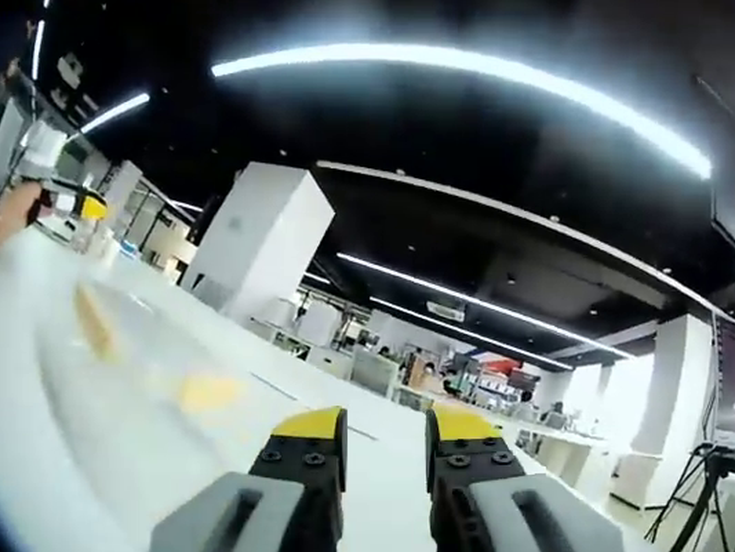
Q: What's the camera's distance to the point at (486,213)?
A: Approx. 3.0 m
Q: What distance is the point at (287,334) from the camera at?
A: Approx. 2.7 m
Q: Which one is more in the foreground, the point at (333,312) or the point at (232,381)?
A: The point at (232,381)
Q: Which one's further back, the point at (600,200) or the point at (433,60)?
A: The point at (600,200)
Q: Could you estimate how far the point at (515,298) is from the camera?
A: Approx. 4.4 m
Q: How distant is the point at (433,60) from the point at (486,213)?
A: Approx. 1.9 m
